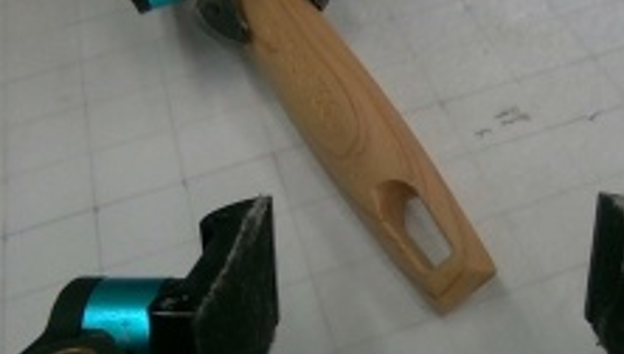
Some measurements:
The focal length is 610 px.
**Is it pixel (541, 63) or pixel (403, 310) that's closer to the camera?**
Pixel (403, 310).

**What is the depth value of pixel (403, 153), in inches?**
Approx. 5.4 in.

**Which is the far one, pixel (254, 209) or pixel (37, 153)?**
Pixel (37, 153).

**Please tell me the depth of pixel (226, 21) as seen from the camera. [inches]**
Approx. 6.7 in.

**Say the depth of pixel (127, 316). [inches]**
Approx. 3.0 in.

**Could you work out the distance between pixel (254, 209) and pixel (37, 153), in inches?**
Approx. 4.2 in.

